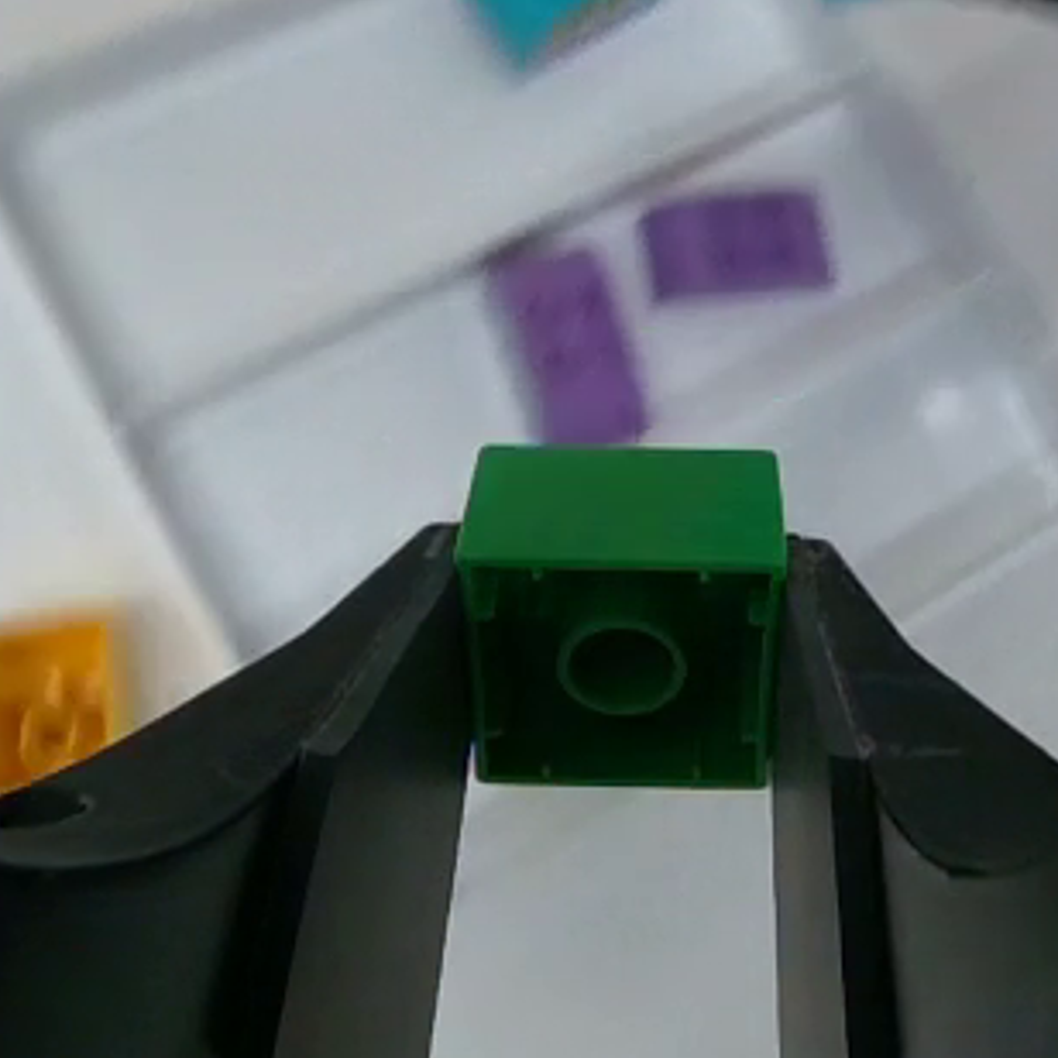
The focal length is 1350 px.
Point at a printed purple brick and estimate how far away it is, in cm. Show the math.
Position in the image: (582, 383)
Endpoints: (523, 364), (625, 331)
Size in the image = √((625 - 523)² + (364 - 331)²) = 107 px
Physical size ≈ 3.1 cm
Distance from the camera = focal length × physical size / size in the image = 1350 × 3.1 / 107 = 39.1 cm
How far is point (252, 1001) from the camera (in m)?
0.07
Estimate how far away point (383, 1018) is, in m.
0.10
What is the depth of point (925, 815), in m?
0.07
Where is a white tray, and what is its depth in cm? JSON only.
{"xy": [56, 348], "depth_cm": 39.8}
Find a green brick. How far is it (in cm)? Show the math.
Position in the image: (620, 571)
Endpoints: (617, 785), (623, 451)
Size in the image = √((623 - 617)² + (785 - 451)²) = 334 px
Physical size ≈ 3.6 cm
Distance from the camera = focal length × physical size / size in the image = 1350 × 3.6 / 334 = 14.6 cm
